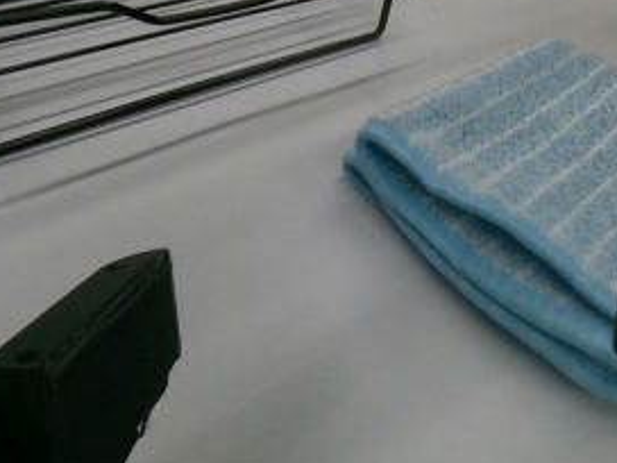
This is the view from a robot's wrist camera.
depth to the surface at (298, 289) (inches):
6.7
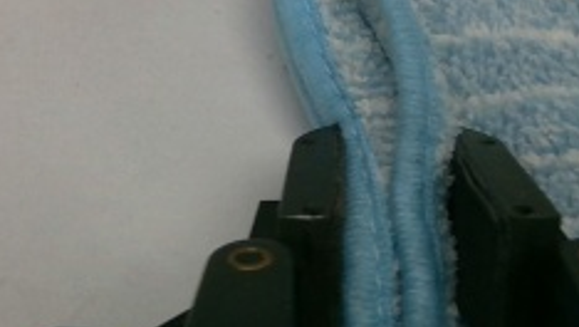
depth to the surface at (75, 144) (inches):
4.6
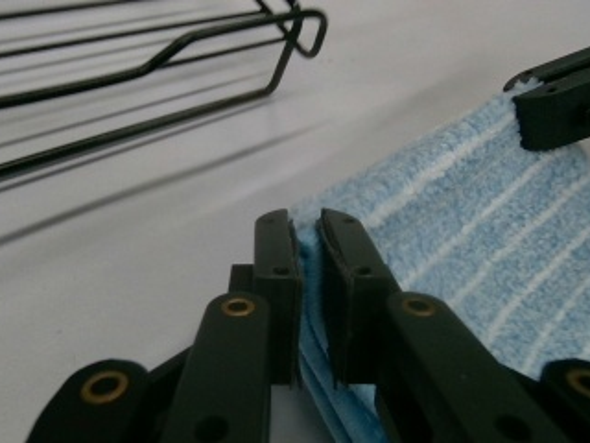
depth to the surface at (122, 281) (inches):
5.1
